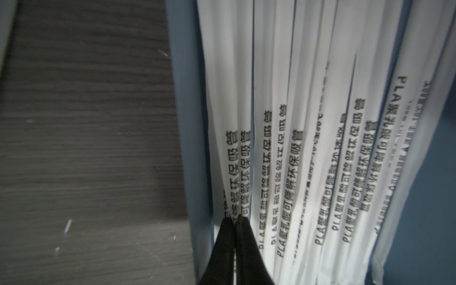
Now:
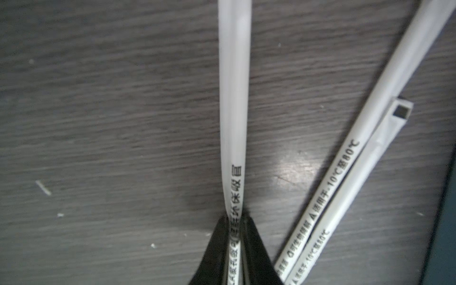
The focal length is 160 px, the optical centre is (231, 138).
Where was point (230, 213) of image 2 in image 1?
moved
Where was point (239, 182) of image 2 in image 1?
moved
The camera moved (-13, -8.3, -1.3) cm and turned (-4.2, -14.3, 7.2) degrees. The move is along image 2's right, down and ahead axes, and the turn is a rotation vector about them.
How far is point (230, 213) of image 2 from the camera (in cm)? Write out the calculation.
Same point in image 1: it moved, so can't triangulate
Depth by eye ~ 8.9 cm
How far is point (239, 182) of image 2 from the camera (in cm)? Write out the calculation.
Same point in image 1: it moved, so can't triangulate
Depth by eye ~ 8.3 cm
